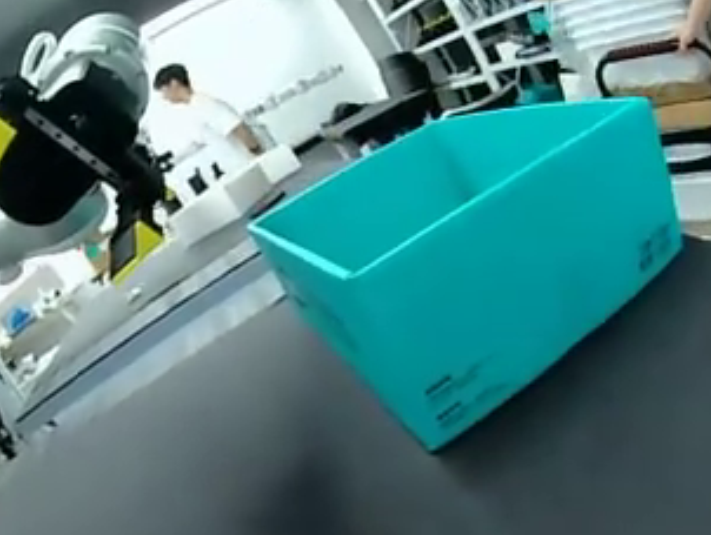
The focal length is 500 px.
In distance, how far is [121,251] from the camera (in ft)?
0.807

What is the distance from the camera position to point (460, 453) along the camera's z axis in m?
0.307

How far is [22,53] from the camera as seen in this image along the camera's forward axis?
369.3 cm

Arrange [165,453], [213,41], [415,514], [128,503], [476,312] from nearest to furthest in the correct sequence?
[415,514], [476,312], [128,503], [165,453], [213,41]

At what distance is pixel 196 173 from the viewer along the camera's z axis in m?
3.758

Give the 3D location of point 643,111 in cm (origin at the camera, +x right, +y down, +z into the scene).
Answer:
(23.2, -13.4, 33.5)

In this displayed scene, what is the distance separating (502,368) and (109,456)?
1.675 ft

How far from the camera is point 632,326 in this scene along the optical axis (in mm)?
334

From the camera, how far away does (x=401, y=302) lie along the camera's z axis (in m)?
0.285

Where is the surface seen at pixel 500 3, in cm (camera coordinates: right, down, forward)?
(110.2, -192.8, 311.5)

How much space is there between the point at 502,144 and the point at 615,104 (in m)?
0.197

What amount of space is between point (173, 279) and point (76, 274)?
3.318m

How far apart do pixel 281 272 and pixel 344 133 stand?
2.817 meters

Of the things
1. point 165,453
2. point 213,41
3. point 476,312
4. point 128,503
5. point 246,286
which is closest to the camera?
point 476,312

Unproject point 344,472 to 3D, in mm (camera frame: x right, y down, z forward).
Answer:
(-5, 149, 341)

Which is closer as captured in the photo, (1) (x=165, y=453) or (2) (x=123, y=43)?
(2) (x=123, y=43)

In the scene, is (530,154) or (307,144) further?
(307,144)

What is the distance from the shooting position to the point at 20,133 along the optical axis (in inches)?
9.96

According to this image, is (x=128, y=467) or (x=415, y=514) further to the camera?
(x=128, y=467)

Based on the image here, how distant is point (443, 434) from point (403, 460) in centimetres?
3.5

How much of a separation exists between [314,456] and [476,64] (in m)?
4.405

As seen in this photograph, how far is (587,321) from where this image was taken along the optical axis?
0.347 m

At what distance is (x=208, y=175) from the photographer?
148.46 inches
